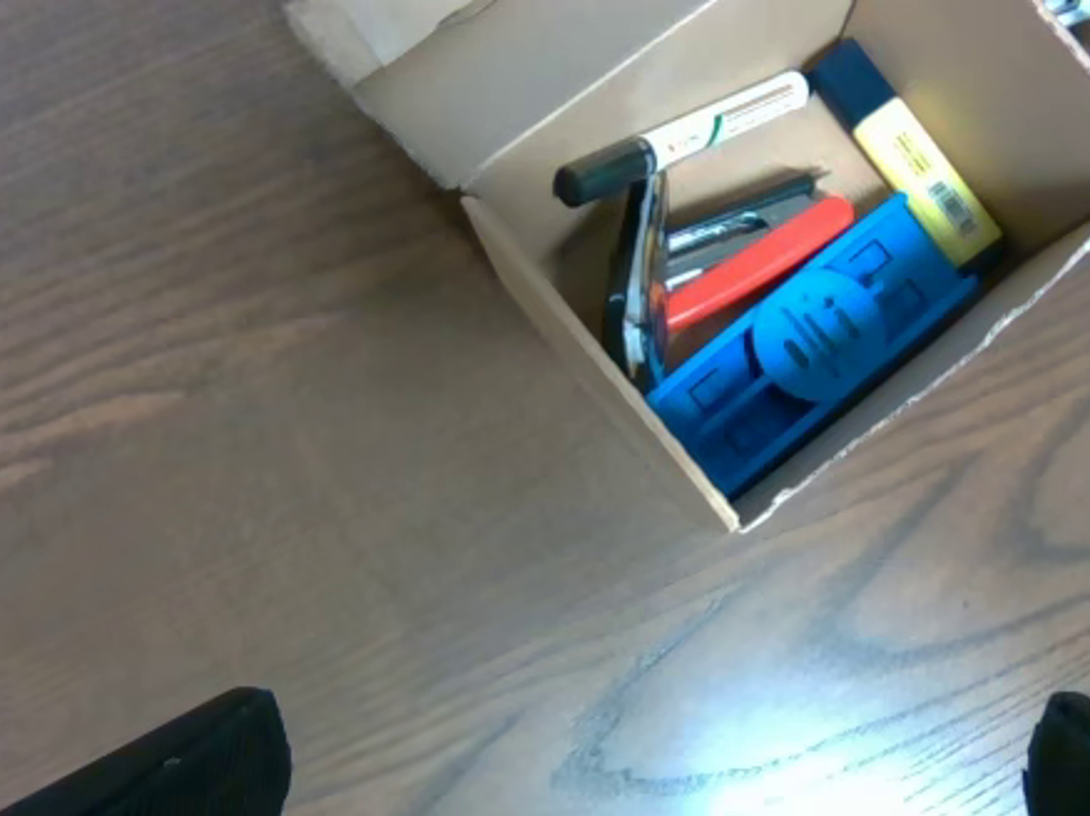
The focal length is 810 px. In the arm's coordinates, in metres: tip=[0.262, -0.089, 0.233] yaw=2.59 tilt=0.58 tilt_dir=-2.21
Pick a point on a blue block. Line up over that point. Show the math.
Blue block: at (762, 386)
Where the gripper would land: (615, 602)
Gap right in the picture ≈ 0.057 m
Gap up in the picture ≈ 0.087 m
Picture right, in the arm's axes = (cos(yaw), sin(yaw)) = (cos(2.59), sin(2.59)) = (-0.852, 0.524)
Picture up, in the arm's axes = (-sin(yaw), cos(yaw)) = (-0.524, -0.852)
Move = gap right × picture right + gap up × picture up = 0.057 × (-0.852, 0.524) + 0.087 × (-0.524, -0.852) = (-0.094, -0.044) m
Target = tip + move = (0.262, -0.089) + (-0.094, -0.044) = (0.168, -0.133) m
Distance to move = √((-0.094)² + (-0.044)²) = 0.104 m
Already lined up (within 0.02 m)? 0.104 ≥ 0.02, so no
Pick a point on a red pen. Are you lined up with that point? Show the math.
Red pen: at (812, 227)
Where the gripper would land: (615, 602)
Gap right in the picture ≈ 0.078 m
Gap up in the picture ≈ 0.154 m
Picture right, in the arm's axes = (cos(yaw), sin(yaw)) = (cos(2.59), sin(2.59)) = (-0.852, 0.524)
Picture up, in the arm's axes = (-sin(yaw), cos(yaw)) = (-0.524, -0.852)
Move = gap right × picture right + gap up × picture up = 0.078 × (-0.852, 0.524) + 0.154 × (-0.524, -0.852) = (-0.147, -0.090) m
Target = tip + move = (0.262, -0.089) + (-0.147, -0.090) = (0.115, -0.179) m
Distance to move = √((-0.147)² + (-0.090)²) = 0.172 m
Lined up (within 0.02 m)? 0.172 ≥ 0.02, so no
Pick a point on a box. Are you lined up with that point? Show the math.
Box: at (548, 75)
Where the gripper would land: (615, 602)
Gap right in the picture ≈ -0.025 m
Gap up in the picture ≈ 0.172 m
Picture right, in the arm's axes = (cos(yaw), sin(yaw)) = (cos(2.59), sin(2.59)) = (-0.852, 0.524)
Picture up, in the arm's axes = (-sin(yaw), cos(yaw)) = (-0.524, -0.852)
Move = gap right × picture right + gap up × picture up = -0.025 × (-0.852, 0.524) + 0.172 × (-0.524, -0.852) = (-0.069, -0.160) m
Target = tip + move = (0.262, -0.089) + (-0.069, -0.160) = (0.193, -0.249) m
Distance to move = √((-0.069)² + (-0.160)²) = 0.174 m
Lined up (within 0.02 m)? 0.174 ≥ 0.02, so no
